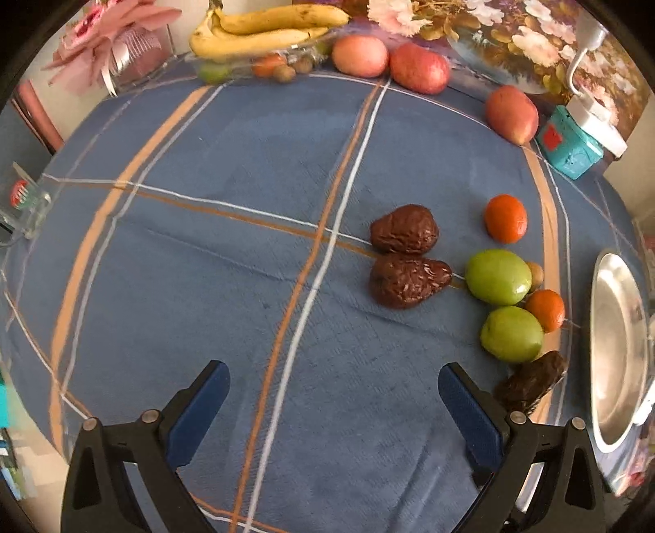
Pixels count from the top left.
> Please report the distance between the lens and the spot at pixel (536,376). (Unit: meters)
~0.108 meters
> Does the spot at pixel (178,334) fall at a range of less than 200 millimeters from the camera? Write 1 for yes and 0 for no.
1
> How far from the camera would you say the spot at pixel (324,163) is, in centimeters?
~18.3 centimeters
